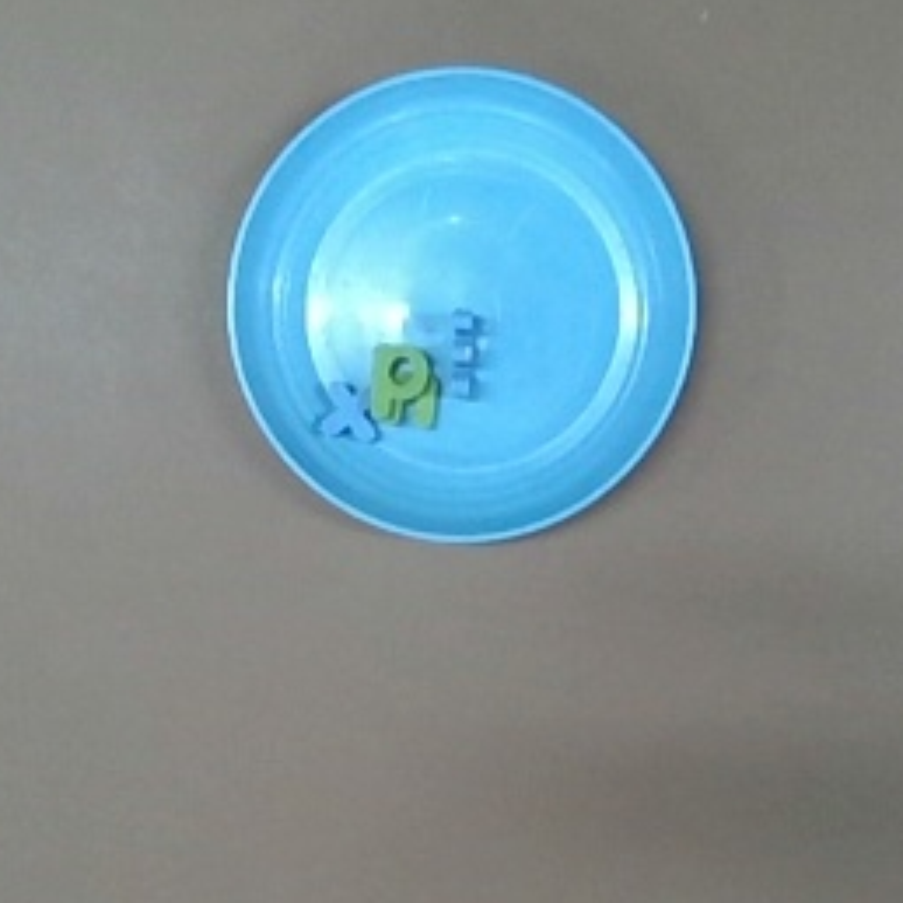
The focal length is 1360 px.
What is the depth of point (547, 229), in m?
0.588
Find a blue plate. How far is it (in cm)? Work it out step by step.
Pixel: (463, 302)
Edge pixels: (462, 68), (462, 540)
Size in pixels = 540 - 68 = 472 px
Real size ≈ 19.9 cm
Distance = focal length * real size / size in pixels = 1360 * 19.9 / 472 = 57.3 cm
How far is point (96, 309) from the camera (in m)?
0.600
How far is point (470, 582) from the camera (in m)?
0.615
